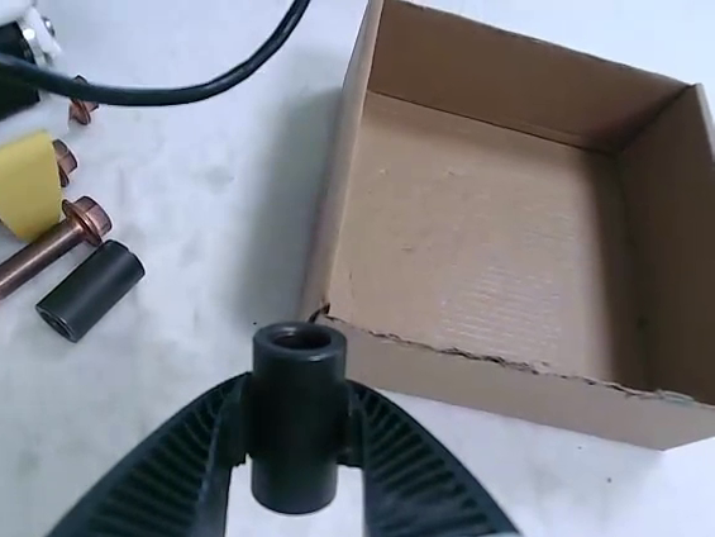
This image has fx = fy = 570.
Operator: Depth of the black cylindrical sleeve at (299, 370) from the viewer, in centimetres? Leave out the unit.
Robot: 11.6
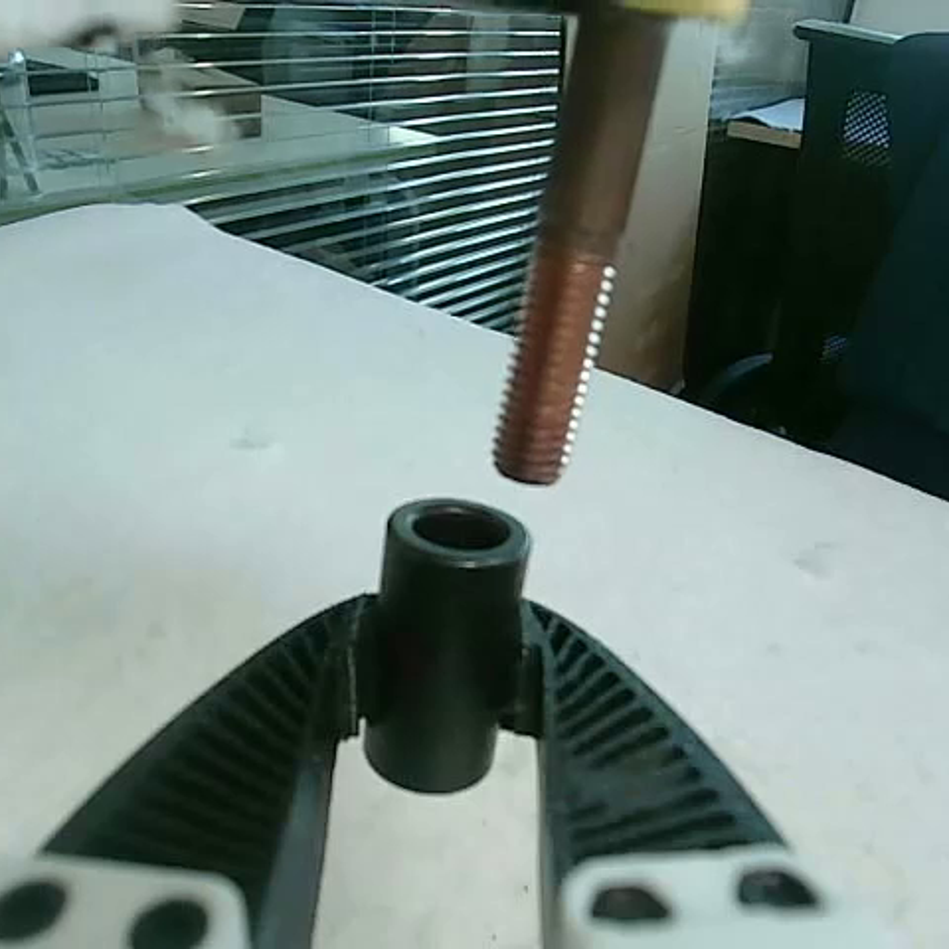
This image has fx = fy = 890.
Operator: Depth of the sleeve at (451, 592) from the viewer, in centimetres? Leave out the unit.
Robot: 11.8
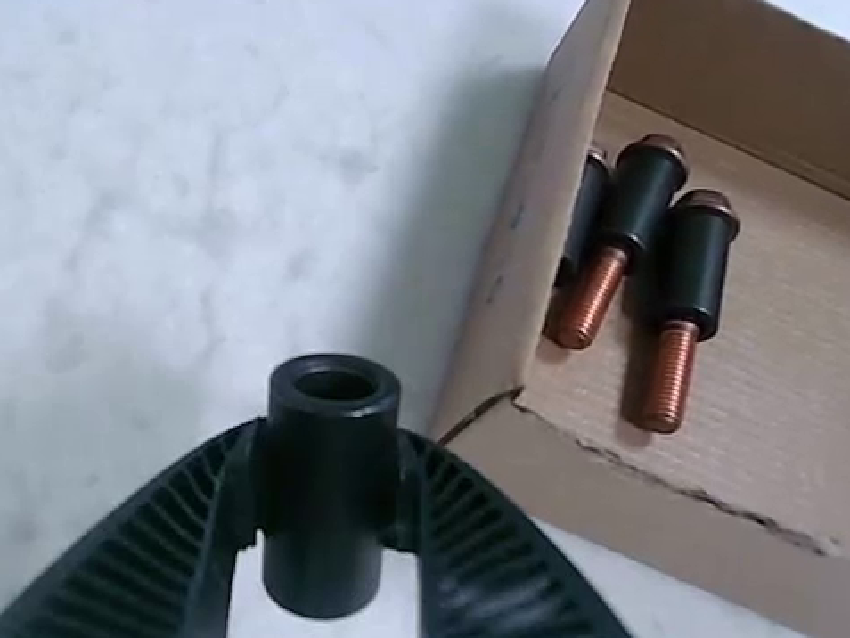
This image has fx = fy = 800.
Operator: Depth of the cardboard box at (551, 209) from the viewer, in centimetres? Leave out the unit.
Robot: 17.4
